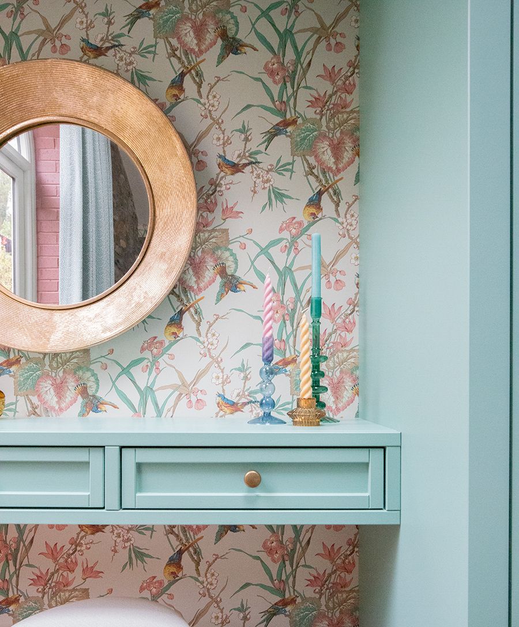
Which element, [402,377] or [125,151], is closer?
[402,377]

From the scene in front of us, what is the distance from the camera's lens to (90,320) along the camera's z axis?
5.33ft

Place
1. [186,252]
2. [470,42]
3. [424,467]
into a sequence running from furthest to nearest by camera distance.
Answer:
[186,252]
[424,467]
[470,42]

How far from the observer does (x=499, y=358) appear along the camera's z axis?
2.91ft

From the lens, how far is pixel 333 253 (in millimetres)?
1713

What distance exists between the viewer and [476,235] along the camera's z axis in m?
0.89

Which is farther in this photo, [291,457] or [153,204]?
[153,204]

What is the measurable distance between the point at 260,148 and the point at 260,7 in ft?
1.39

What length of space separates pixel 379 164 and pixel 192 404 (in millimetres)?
858

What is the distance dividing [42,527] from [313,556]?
811 mm

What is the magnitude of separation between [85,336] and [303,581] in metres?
0.97

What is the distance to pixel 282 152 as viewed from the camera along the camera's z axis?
1703 mm

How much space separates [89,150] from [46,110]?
0.16 m

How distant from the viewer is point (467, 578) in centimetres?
89

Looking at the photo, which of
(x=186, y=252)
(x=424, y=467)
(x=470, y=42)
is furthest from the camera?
(x=186, y=252)

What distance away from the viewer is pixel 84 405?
5.51ft

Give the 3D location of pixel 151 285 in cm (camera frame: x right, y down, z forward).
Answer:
(-31, -8, 163)

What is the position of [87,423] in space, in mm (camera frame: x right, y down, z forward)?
(-449, 288, 1491)

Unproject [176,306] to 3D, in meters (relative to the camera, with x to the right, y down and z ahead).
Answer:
(-0.25, -0.02, 1.69)

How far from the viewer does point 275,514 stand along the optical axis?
1272 millimetres

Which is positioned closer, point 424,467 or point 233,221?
point 424,467

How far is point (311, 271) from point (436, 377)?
68cm

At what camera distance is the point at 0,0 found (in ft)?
5.56
